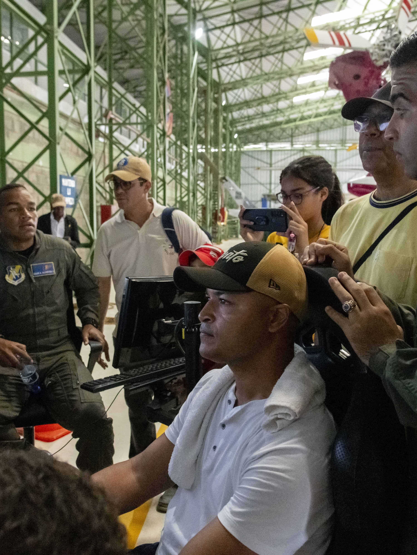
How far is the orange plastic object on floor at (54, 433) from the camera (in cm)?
330.7
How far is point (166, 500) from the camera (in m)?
2.58
